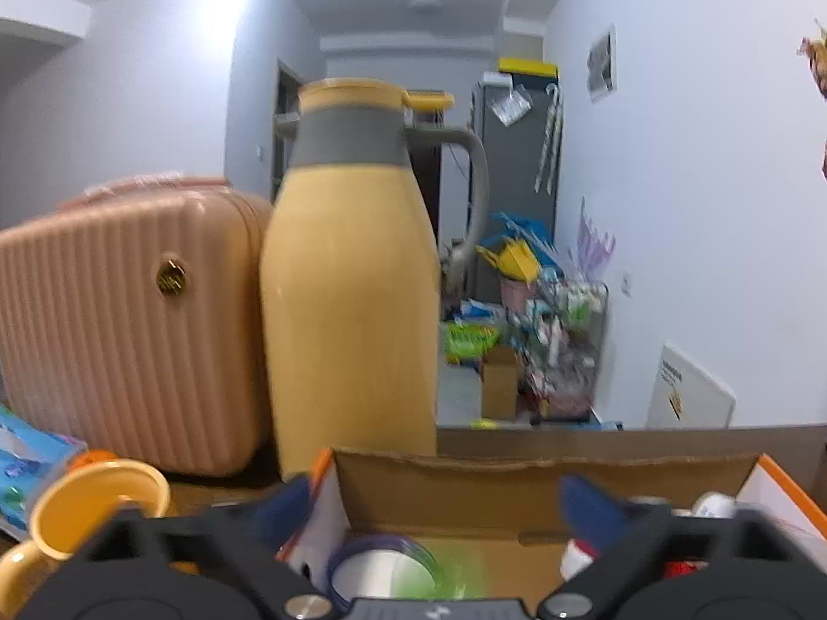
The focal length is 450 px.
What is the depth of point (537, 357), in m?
2.126
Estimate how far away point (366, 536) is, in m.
0.286
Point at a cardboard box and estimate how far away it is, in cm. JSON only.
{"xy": [501, 370], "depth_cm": 203.8}
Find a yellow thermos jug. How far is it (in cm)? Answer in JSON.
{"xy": [348, 260], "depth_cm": 28.2}
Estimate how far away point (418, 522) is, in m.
0.304
